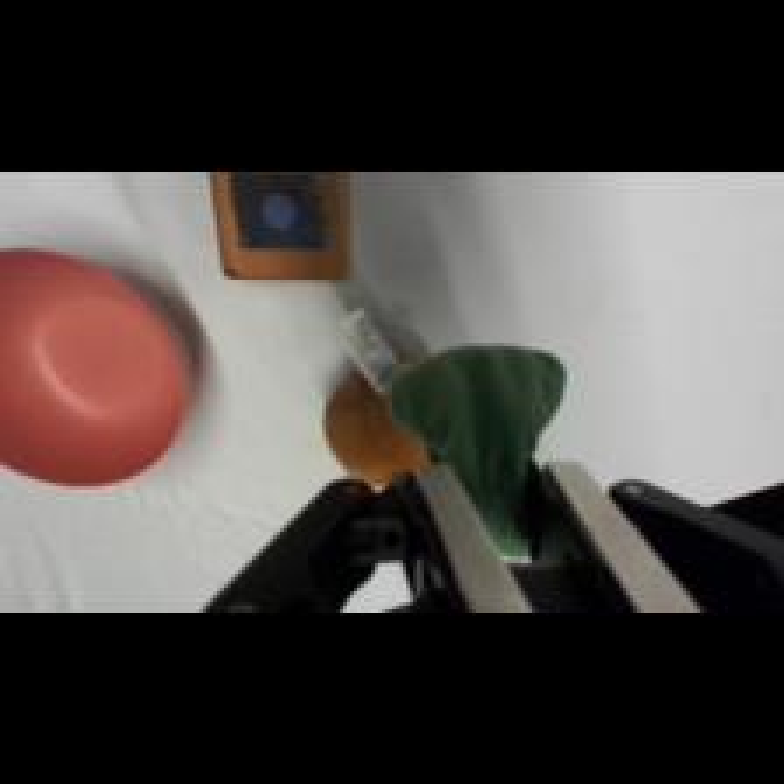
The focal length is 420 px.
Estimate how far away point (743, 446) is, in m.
0.40
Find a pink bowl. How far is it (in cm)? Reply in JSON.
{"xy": [92, 386], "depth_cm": 34.9}
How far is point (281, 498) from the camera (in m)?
0.40
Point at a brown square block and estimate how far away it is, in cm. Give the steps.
Pixel: (271, 225)
Endpoints: (218, 225), (344, 225)
Size in pixels = 344 − 218 = 126 px
True size ≈ 8.4 cm
Depth = focal length × true size / size in pixels = 420 × 8.4 / 126 = 28.0 cm
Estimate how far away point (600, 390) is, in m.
0.37
